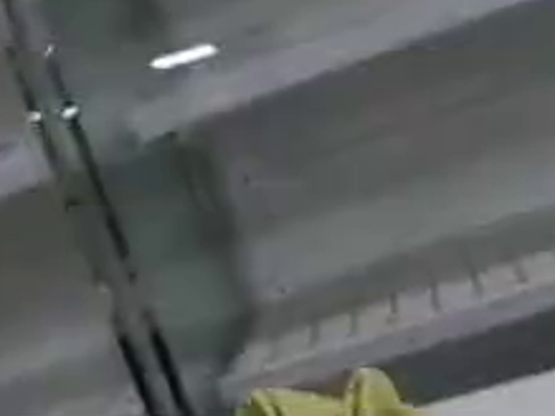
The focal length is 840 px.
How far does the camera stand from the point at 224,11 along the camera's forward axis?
1.410m

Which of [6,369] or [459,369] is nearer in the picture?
[459,369]

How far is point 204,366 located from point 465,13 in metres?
0.546

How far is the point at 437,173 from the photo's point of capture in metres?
1.376

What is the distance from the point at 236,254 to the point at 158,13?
41.3 centimetres

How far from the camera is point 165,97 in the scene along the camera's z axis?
107.6 centimetres

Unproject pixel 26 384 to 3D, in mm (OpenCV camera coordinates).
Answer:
(-439, 309, 1444)

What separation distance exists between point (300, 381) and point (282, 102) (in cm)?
51.1

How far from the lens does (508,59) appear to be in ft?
4.411

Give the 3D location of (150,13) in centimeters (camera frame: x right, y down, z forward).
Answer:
(-20.4, -30.7, 140.6)

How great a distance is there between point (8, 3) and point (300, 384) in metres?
0.564

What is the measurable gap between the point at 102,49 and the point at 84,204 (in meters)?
0.253

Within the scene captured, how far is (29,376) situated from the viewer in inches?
58.06

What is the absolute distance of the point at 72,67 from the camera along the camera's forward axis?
984 millimetres

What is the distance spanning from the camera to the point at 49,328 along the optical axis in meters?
1.503

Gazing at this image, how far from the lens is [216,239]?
1.387 meters

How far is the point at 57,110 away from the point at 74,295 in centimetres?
60.6

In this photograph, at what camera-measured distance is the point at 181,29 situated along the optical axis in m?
1.420

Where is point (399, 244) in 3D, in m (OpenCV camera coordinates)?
(0.203, 0.064, 1.397)
